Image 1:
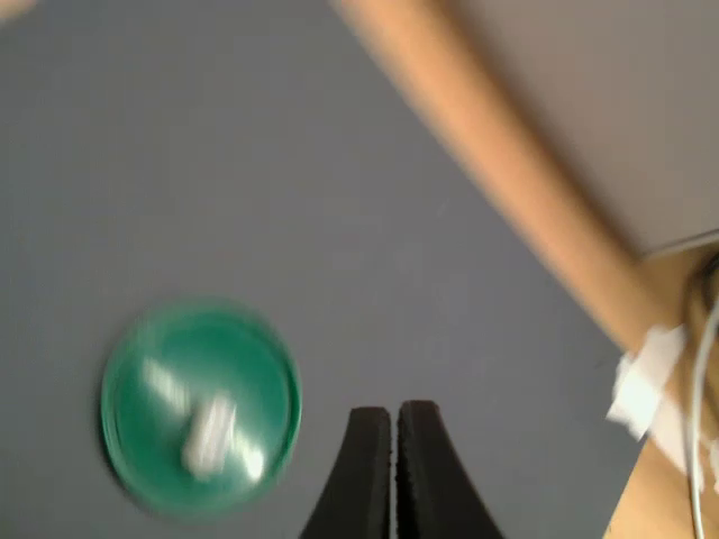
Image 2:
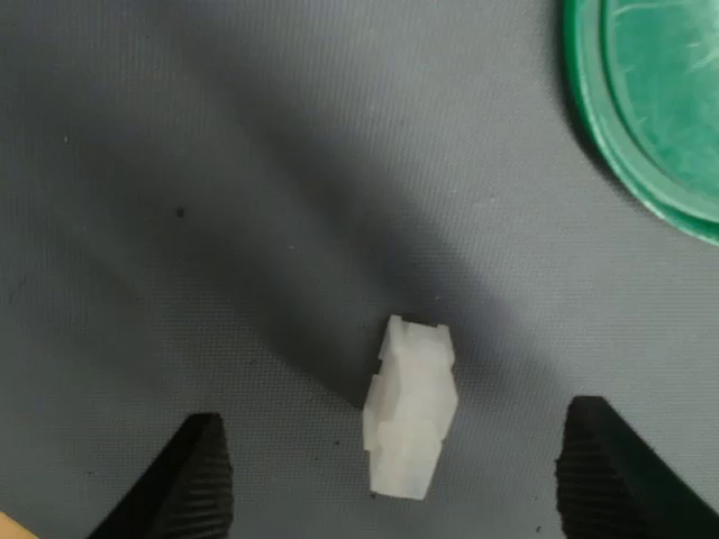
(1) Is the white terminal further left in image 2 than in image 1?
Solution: no
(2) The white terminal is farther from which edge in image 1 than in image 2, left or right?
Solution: right
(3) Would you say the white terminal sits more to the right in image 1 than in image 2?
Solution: no
